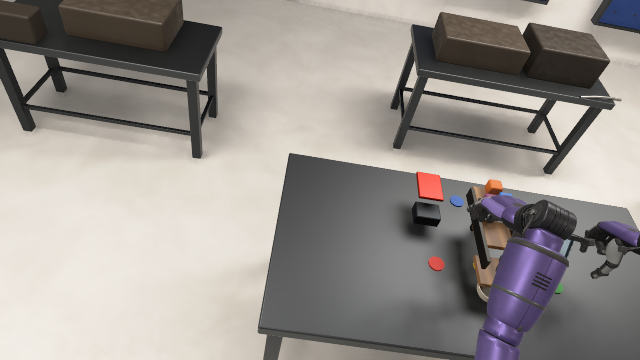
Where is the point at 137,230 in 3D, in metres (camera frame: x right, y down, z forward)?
(-1.016, 0.281, 2.430)

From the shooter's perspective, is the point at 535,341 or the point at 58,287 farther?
the point at 58,287

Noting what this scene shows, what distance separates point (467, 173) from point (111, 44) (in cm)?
246.1

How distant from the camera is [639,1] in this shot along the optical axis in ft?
13.79

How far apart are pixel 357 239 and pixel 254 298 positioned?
0.85 m

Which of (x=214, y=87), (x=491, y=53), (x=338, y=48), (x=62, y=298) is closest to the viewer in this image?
(x=62, y=298)

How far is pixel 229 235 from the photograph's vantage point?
2.50 meters

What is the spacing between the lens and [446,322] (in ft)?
4.90

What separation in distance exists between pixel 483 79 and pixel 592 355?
5.784 ft

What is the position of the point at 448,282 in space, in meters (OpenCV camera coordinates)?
(0.473, 0.377, 1.605)

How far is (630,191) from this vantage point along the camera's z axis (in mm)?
3330

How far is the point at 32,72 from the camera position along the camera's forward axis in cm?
319.6

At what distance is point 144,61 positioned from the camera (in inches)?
93.09

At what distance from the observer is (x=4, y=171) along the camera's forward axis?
8.404ft

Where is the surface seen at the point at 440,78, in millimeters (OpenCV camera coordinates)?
(759, -639, 2748)

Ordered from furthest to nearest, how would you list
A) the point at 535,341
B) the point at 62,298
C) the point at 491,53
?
the point at 491,53
the point at 62,298
the point at 535,341

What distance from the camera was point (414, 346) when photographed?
1.42m

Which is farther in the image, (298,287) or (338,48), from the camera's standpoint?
(338,48)

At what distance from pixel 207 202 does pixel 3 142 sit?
1338 mm

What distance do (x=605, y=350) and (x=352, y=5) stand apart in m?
3.97

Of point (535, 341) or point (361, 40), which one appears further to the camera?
point (361, 40)

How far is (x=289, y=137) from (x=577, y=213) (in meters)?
1.87

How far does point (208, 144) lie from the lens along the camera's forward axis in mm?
2973
